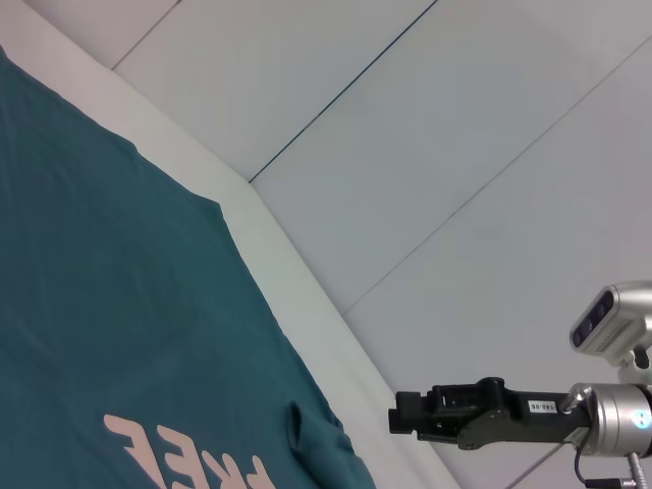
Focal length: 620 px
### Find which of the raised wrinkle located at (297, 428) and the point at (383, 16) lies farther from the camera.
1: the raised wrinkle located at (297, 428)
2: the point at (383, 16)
2

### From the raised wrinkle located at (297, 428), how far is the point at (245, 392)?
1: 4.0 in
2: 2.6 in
2

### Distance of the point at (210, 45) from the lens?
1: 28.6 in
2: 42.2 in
2

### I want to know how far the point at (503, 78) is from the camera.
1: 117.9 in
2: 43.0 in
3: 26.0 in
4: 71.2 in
2

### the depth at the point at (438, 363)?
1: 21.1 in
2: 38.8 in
2

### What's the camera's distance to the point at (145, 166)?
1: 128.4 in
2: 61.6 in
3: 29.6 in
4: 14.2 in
3

